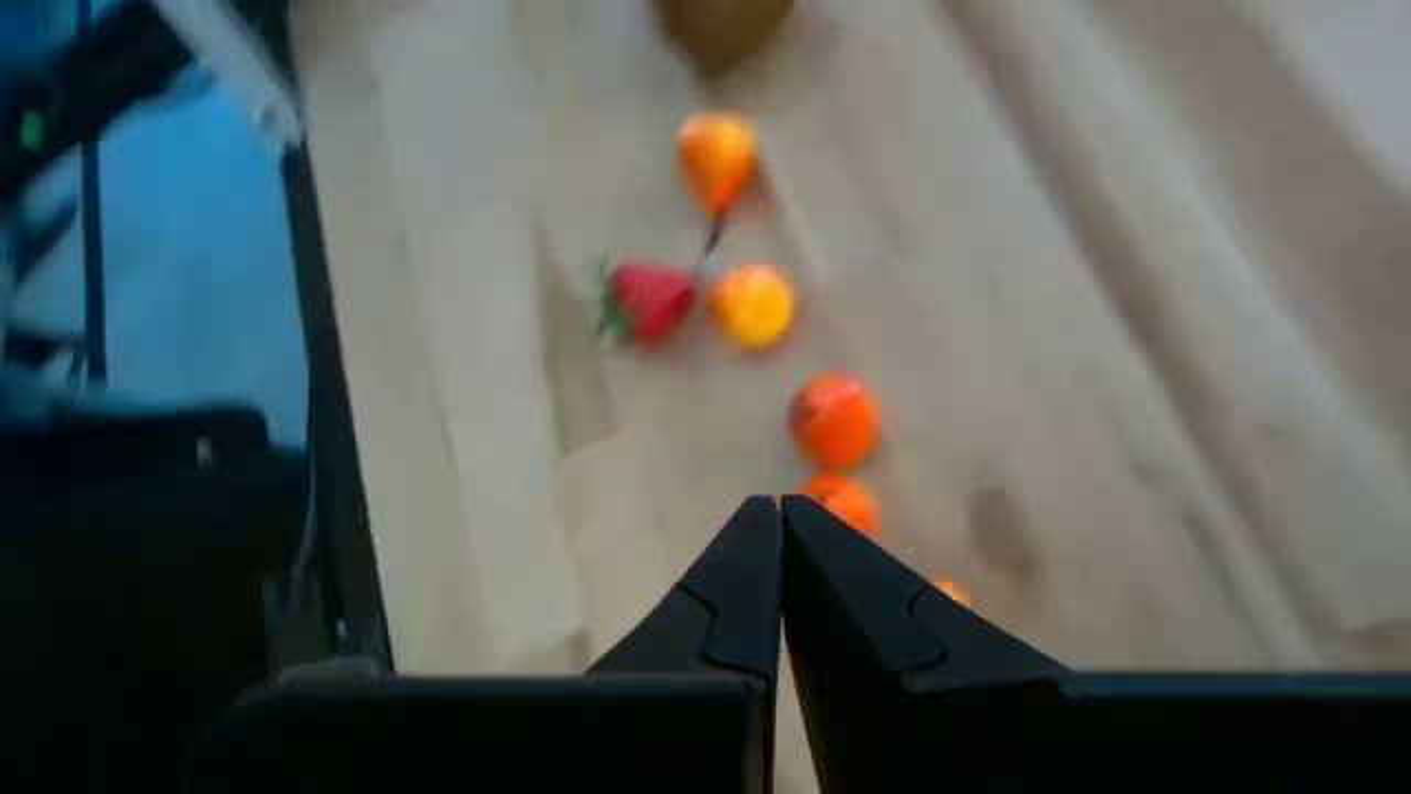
[INFO] object width the orange fruit at [830, 409]: 33 mm
[INFO] the orange fruit at [830, 409] depth (from camera): 238 mm
[INFO] width of the strawberry in scene: 35 mm
[INFO] the strawberry depth: 275 mm
